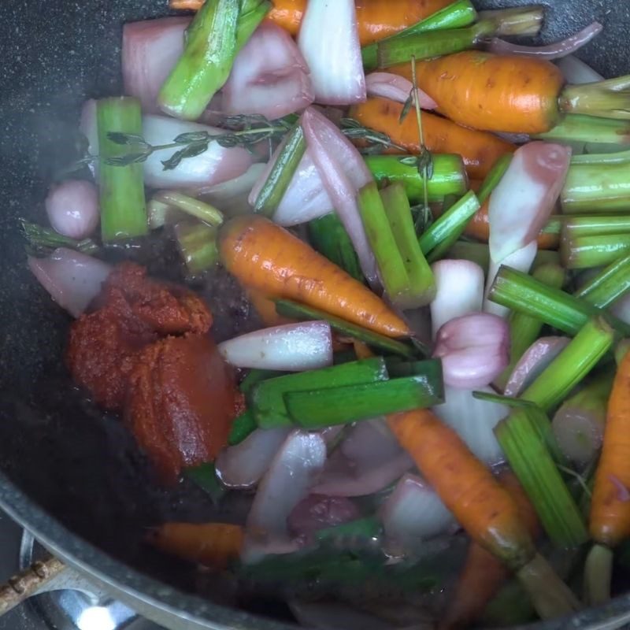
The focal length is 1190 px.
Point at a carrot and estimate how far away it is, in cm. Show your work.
Location: (301, 275)
Opposite edges: (220, 232), (409, 333)
Size in the image = √((409 − 220)² + (333 − 232)²) = 214 px
Physical size ≈ 9.0 cm
Distance = focal length × physical size / size in the image = 1190 × 9.0 / 214 = 50.0 cm
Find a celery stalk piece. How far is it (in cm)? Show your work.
Location: (120, 176)
Opposite edges: (116, 98), (123, 238)
Size in the image = √((123 − 116)² + (238 − 98)²) = 140 px
Physical size ≈ 6.0 cm
Distance = focal length × physical size / size in the image = 1190 × 6.0 / 140 = 51.0 cm
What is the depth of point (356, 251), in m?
0.509
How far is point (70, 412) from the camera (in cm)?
48.7
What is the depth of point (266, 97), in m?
0.523
